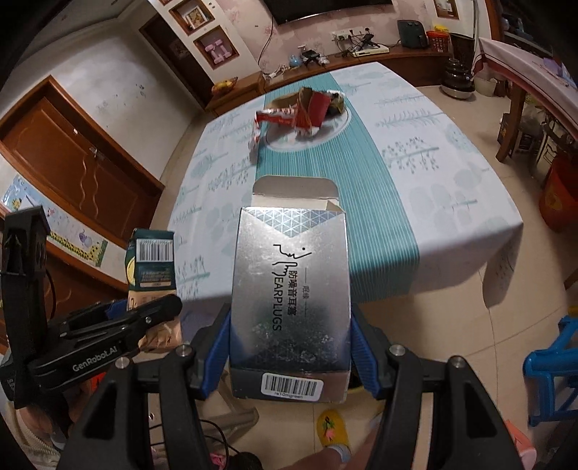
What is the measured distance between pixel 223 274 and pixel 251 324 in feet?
0.777

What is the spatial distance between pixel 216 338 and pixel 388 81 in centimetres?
63.1

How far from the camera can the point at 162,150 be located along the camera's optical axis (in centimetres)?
219.3

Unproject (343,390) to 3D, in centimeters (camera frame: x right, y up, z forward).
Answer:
(2.7, -7.3, 9.4)

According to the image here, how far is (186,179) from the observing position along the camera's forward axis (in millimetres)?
523

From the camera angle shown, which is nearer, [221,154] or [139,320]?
[139,320]

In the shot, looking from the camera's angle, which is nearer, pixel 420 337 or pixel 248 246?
pixel 248 246

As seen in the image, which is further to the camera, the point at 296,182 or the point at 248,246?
the point at 296,182

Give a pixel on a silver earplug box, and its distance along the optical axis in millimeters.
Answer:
[290,285], 110 millimeters

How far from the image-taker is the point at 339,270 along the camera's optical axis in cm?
11.2

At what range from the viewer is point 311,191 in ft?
0.484

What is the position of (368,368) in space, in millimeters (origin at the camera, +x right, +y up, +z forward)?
(32, -48, 75)

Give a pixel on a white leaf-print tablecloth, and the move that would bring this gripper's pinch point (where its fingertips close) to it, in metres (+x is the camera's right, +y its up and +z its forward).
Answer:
[437, 173], offset (0.213, 0.145, 0.126)

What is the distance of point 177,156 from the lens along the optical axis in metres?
2.364

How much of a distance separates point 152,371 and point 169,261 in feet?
0.381

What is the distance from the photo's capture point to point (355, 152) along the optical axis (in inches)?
13.07

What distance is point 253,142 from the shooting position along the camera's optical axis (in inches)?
15.14

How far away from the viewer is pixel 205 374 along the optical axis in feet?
0.226

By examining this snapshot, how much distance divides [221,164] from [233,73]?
176.3 cm
